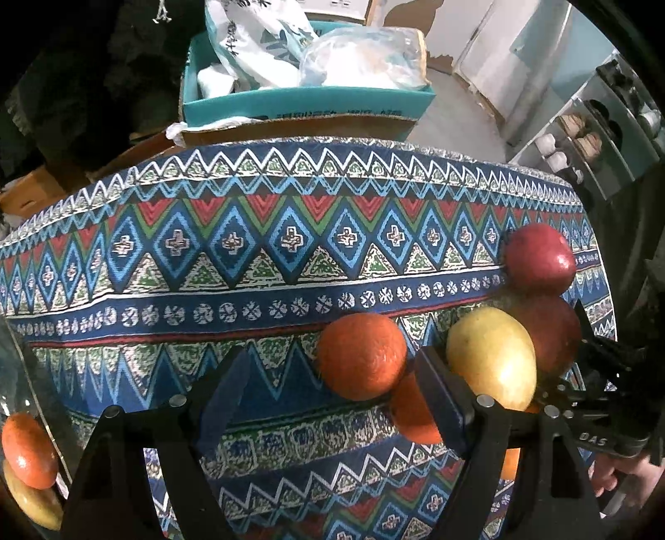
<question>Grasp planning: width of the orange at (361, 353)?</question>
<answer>4.3 cm wide.</answer>
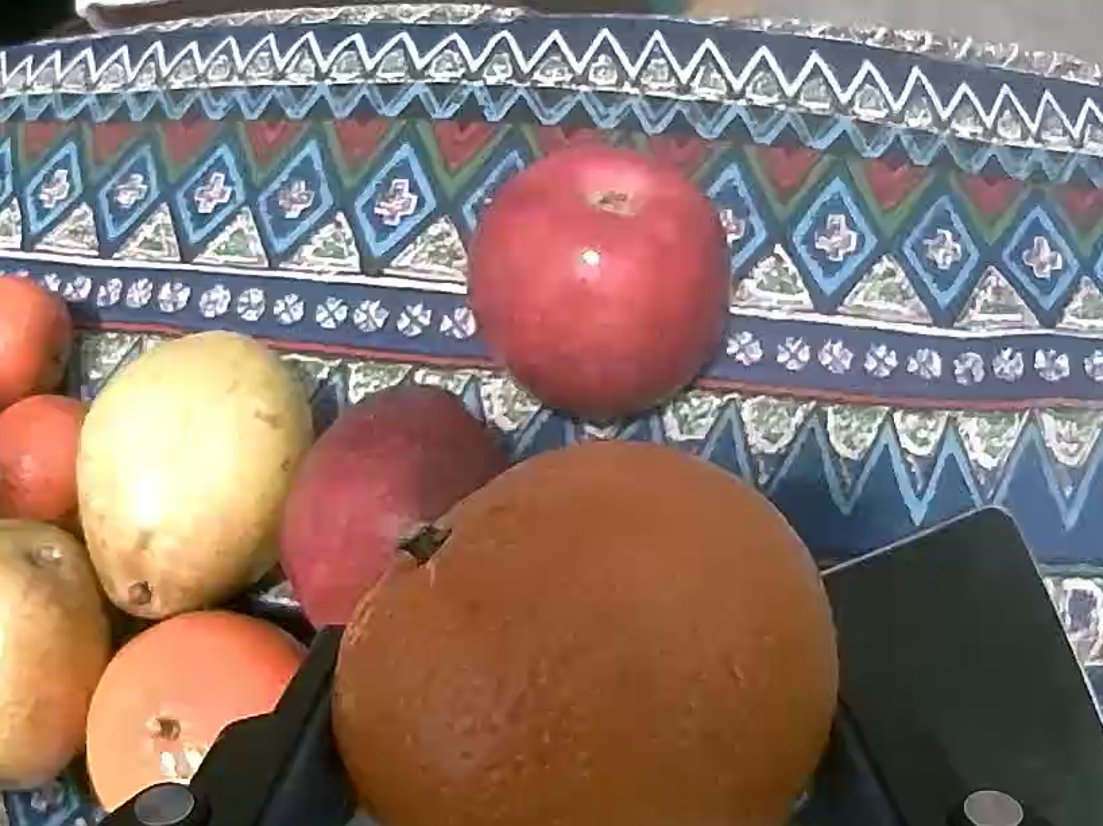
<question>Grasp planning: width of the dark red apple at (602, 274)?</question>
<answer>6.6 cm wide.</answer>
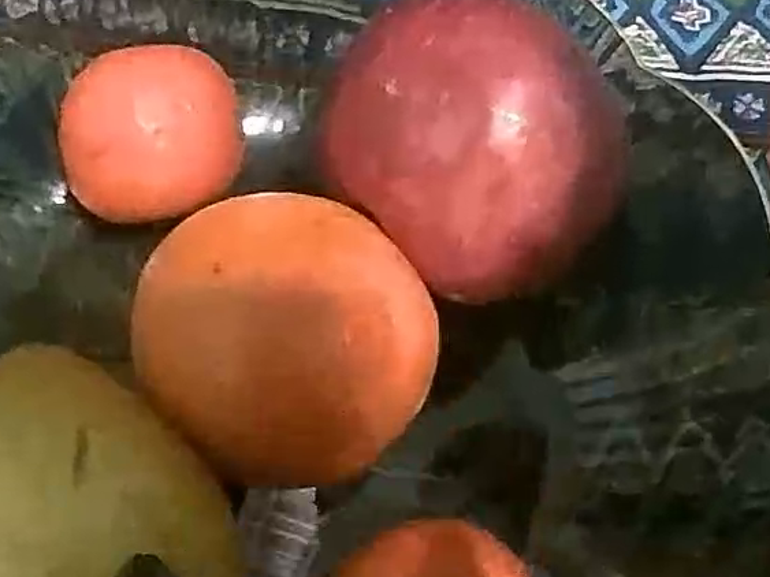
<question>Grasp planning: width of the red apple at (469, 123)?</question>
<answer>6.4 cm wide.</answer>
